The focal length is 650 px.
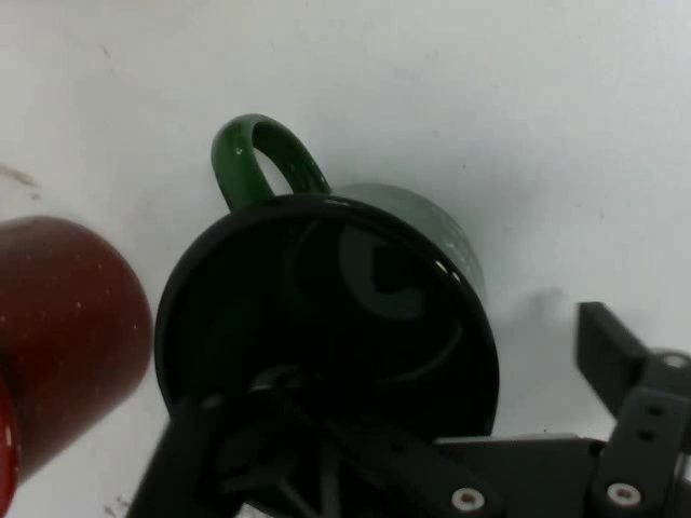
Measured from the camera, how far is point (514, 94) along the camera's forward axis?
0.692 ft

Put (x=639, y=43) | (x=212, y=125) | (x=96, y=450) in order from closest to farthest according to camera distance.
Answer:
(x=639, y=43), (x=212, y=125), (x=96, y=450)

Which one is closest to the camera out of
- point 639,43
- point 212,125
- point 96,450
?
point 639,43

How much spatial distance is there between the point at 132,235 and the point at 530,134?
0.15 metres

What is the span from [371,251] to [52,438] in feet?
0.38

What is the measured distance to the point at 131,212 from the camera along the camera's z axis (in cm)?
24.7

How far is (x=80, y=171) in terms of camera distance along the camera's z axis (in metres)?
0.25

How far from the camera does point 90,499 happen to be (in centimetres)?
28.8

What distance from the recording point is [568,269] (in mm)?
220

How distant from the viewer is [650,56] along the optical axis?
0.20 meters

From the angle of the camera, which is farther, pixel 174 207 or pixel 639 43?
pixel 174 207

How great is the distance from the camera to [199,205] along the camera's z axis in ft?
0.79

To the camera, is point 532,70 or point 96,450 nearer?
point 532,70

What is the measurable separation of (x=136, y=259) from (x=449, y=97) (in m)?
0.13

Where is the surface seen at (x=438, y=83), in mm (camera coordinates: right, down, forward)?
(30, -57, 215)

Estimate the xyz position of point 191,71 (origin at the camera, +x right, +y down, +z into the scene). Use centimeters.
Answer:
(-5.4, -6.5, 23.0)

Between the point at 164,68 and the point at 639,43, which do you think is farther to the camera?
the point at 164,68

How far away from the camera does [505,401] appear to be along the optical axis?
0.774 ft

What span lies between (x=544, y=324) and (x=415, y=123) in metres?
0.08

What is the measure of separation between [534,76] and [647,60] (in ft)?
0.11

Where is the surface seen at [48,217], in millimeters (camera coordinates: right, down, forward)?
(-113, -16, 251)

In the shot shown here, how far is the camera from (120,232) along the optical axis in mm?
249
